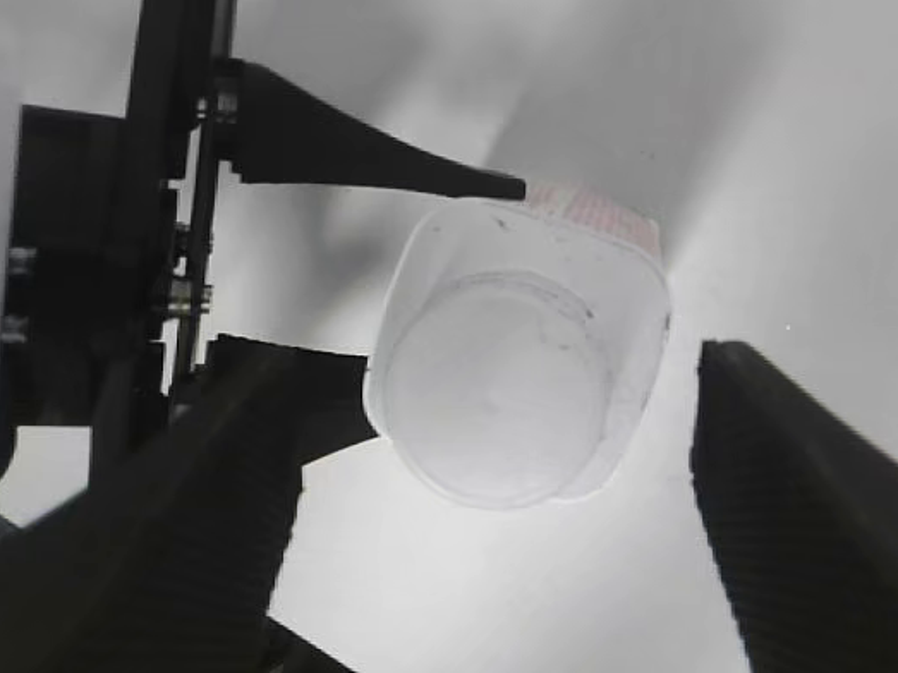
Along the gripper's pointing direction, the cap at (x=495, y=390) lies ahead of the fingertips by 1 in.
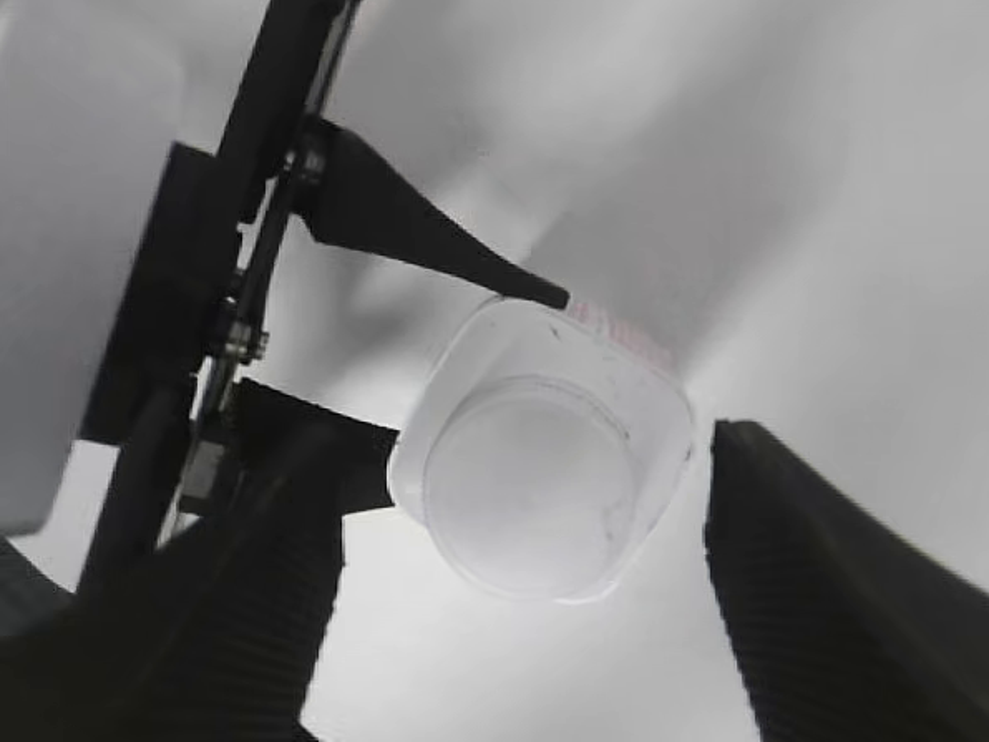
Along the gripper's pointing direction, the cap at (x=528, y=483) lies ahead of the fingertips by 1 in.
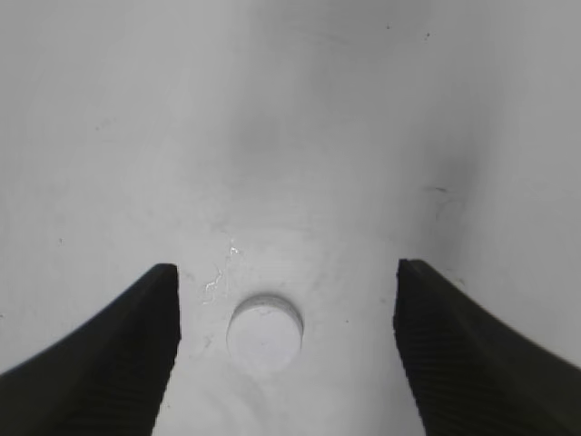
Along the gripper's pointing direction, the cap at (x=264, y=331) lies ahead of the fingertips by 3 in.
